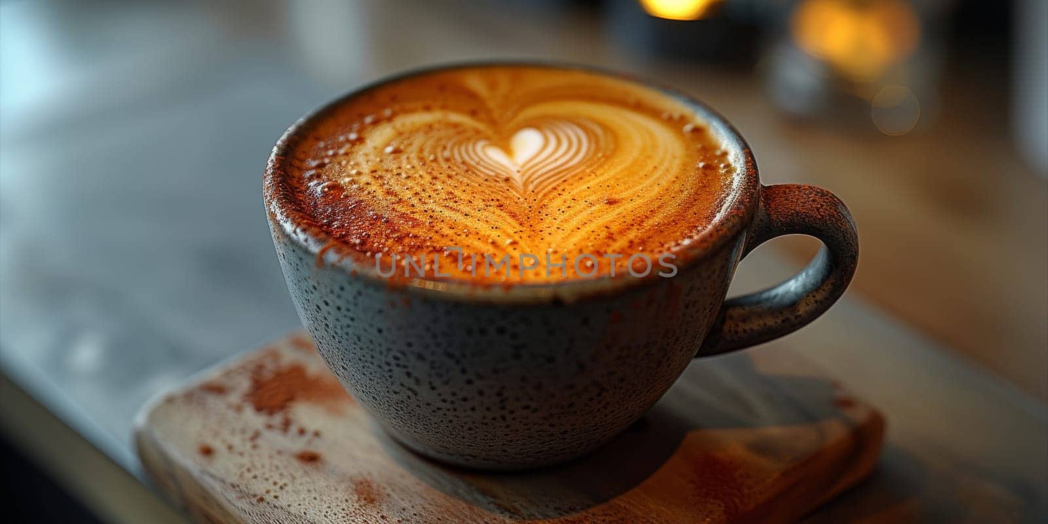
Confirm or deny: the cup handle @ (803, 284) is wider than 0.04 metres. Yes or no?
no

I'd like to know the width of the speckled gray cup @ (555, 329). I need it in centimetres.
I'd say 10.2 centimetres.

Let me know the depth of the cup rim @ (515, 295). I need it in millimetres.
Estimated at 249 millimetres.

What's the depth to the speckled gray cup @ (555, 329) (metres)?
Close to 0.254 metres.

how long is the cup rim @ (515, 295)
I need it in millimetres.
About 94 millimetres, I think.

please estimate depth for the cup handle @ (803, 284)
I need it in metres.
The cup handle @ (803, 284) sits about 0.300 metres away.

